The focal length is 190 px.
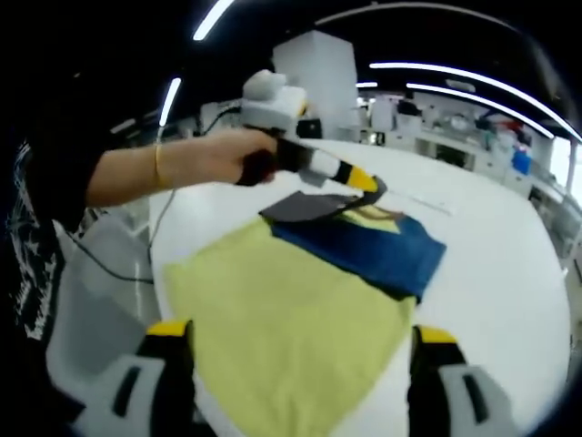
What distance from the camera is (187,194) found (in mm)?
658

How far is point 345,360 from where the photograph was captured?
163 mm

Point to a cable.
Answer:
(121,277)

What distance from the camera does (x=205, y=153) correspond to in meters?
0.164

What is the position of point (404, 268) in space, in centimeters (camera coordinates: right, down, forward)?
(15.2, 4.6, 24.3)

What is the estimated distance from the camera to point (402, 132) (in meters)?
1.828

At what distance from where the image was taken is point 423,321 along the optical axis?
7.08 inches

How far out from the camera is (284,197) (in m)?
0.501

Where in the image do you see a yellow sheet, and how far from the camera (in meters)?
(282, 319), 0.216 meters

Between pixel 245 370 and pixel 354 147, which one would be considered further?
pixel 354 147

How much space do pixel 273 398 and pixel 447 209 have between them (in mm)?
518

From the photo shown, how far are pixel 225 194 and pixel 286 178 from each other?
0.687ft

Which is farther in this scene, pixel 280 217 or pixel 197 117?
pixel 197 117

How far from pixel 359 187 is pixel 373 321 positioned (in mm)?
159

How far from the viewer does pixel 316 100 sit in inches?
91.99

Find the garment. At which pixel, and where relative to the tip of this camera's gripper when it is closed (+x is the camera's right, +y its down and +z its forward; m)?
[377, 246], offset (0.118, -0.038, 0.166)

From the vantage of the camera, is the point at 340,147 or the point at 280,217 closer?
the point at 280,217

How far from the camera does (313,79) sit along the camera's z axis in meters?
2.153

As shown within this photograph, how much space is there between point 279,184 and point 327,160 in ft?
1.351

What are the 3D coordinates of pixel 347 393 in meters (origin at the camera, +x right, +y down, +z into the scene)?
(0.047, 0.151, 0.133)
